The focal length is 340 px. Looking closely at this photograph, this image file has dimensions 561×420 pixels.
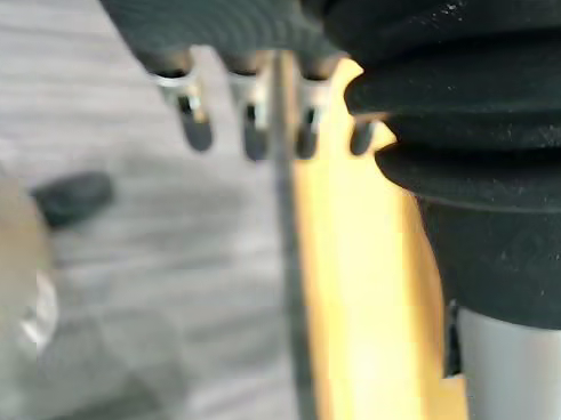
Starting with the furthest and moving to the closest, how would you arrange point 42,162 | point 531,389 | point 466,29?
point 42,162 → point 531,389 → point 466,29

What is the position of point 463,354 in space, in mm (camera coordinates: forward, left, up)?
(94, -49, -39)

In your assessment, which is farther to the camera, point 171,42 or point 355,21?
point 171,42

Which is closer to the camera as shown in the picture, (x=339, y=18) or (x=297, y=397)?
(x=339, y=18)

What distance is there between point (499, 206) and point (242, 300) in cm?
56.1

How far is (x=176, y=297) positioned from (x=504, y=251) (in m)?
0.532

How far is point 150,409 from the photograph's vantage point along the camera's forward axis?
1.658ft

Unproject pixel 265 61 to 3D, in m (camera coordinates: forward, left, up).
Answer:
(0.117, 0.005, 0.049)

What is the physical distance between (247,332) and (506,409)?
1.770ft

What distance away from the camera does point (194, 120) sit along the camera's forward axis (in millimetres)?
169

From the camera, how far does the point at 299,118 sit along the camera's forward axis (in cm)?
16.1

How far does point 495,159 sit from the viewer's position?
63mm

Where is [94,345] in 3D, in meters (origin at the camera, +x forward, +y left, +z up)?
(0.482, 0.270, -0.196)

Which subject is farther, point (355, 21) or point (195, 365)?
point (195, 365)

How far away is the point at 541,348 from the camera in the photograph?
0.077 m

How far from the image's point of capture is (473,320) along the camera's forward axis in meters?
0.087

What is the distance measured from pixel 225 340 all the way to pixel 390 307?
0.901 feet

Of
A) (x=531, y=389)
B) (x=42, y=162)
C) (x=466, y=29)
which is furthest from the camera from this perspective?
(x=42, y=162)

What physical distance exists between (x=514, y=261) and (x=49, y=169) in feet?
1.839

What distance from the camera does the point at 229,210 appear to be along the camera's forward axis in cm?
59.7

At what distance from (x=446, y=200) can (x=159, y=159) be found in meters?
0.539

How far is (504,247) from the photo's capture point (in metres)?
0.072

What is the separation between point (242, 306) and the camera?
0.590 m
